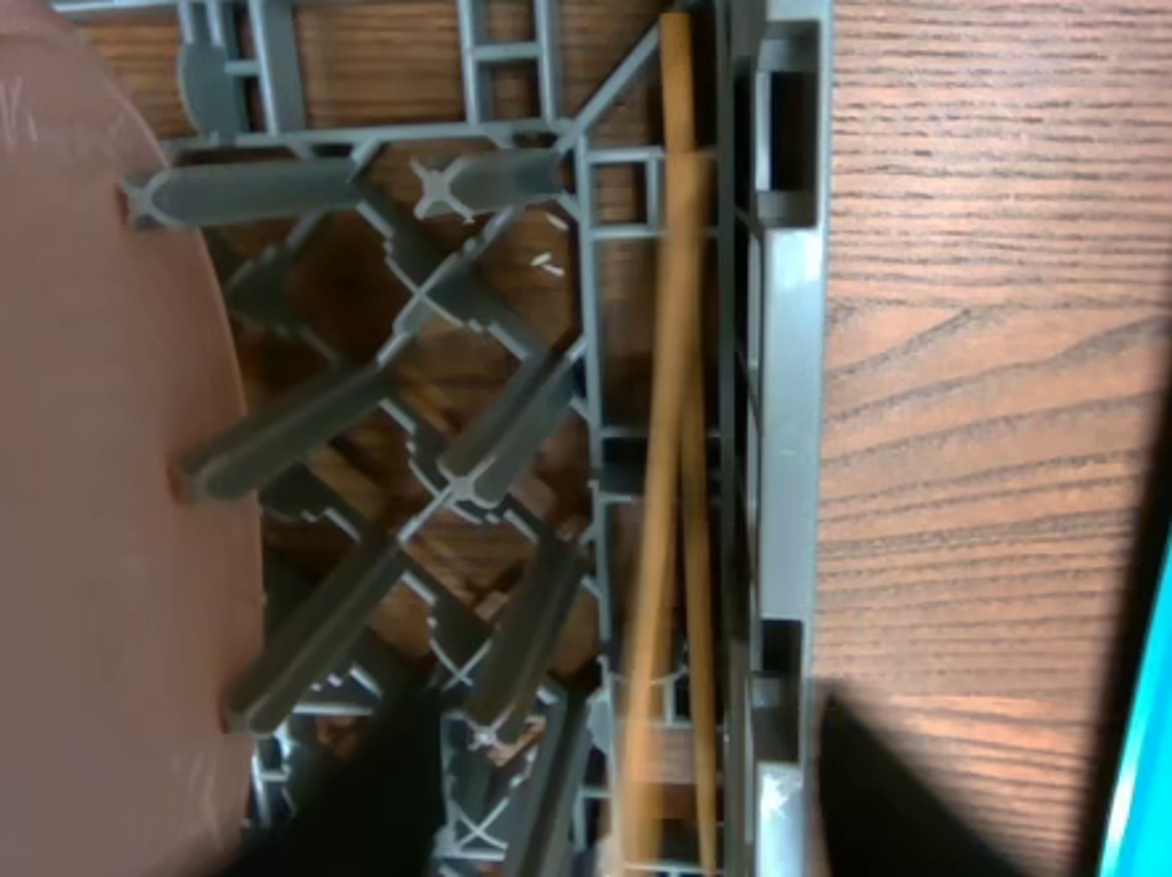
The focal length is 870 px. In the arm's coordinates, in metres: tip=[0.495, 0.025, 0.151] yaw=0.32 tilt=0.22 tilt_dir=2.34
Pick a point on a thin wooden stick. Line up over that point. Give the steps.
Thin wooden stick: pixel (688, 178)
Going straight down, the gripper lands at: (679, 415)
Gap right in the picture ~ 0.000 m
Gap up in the picture ~ 0.058 m
Picture right, in the arm's axes = (cos(yaw), sin(yaw)) = (cos(0.32), sin(0.32)) = (0.949, 0.315)
Picture up, in the arm's axes = (-sin(yaw), cos(yaw)) = (-0.315, 0.949)
Move = gap right * picture right + gap up * picture up = 0.000 * (0.949, 0.315) + 0.058 * (-0.315, 0.949) = (-0.018, 0.055) m
Goal = tip + move = (0.495, 0.025) + (-0.018, 0.055) = (0.477, 0.080) m
Length of the move = sqrt((-0.018)**2 + 0.055**2) = 0.058 m
Lined up before the move (within 0.02 m)? 0.058 >= 0.02, so no
